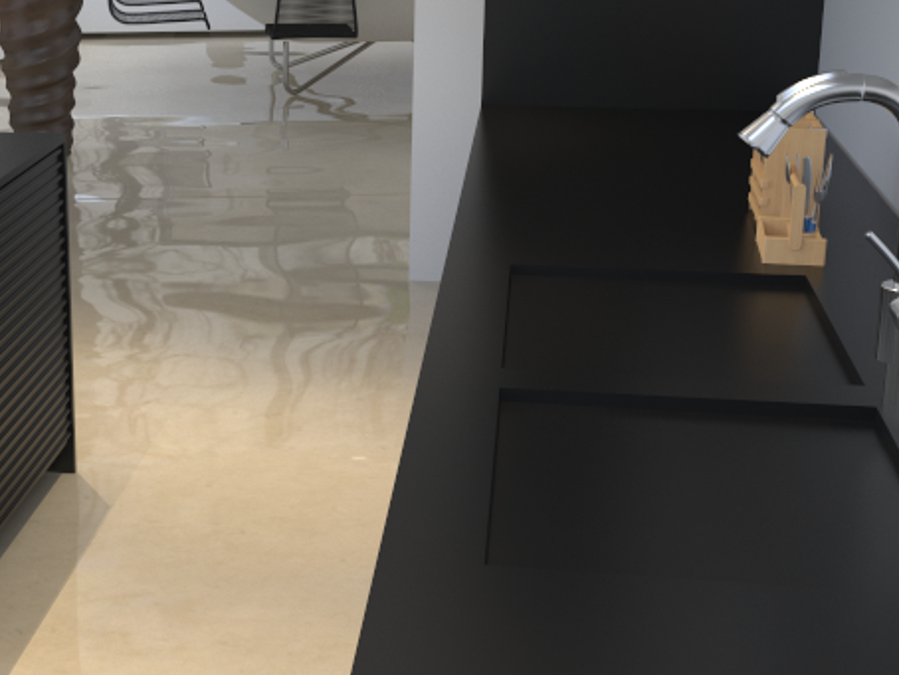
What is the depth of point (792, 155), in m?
3.158
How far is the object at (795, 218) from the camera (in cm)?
298.6
